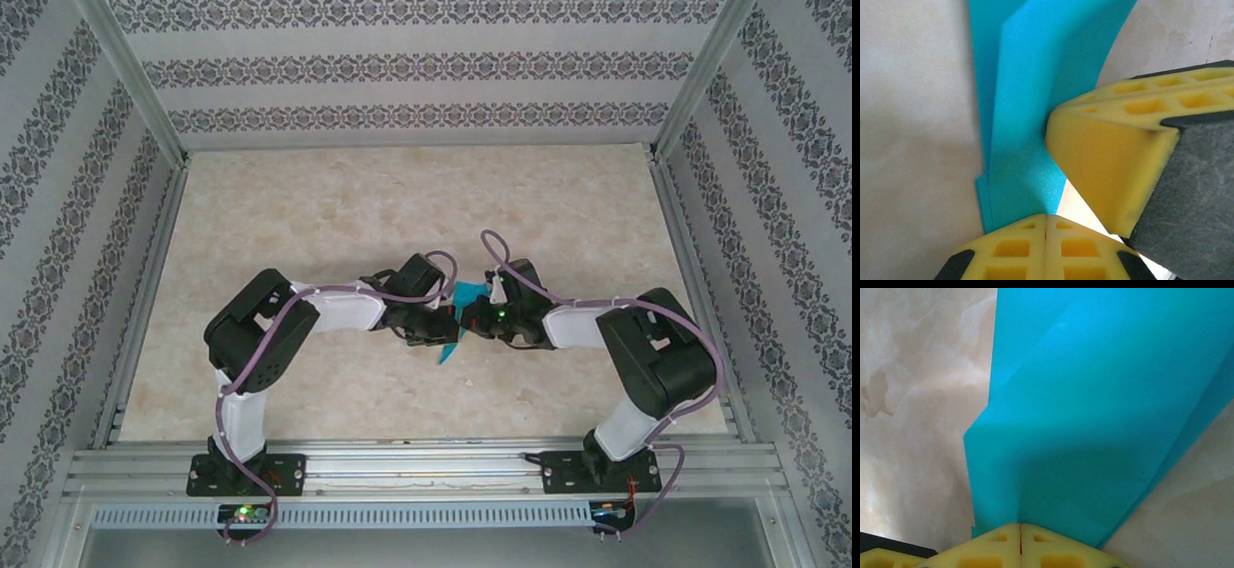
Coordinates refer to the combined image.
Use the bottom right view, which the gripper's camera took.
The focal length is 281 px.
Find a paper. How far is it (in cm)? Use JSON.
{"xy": [1096, 401], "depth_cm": 6.8}
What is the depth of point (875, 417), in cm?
17.0
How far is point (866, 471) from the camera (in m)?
0.190
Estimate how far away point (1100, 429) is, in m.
0.069
